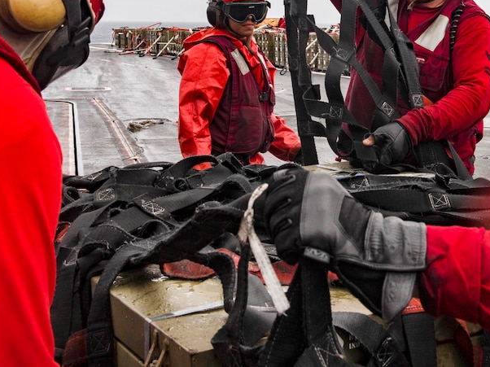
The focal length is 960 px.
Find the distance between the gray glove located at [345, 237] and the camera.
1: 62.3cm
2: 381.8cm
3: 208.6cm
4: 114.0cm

4

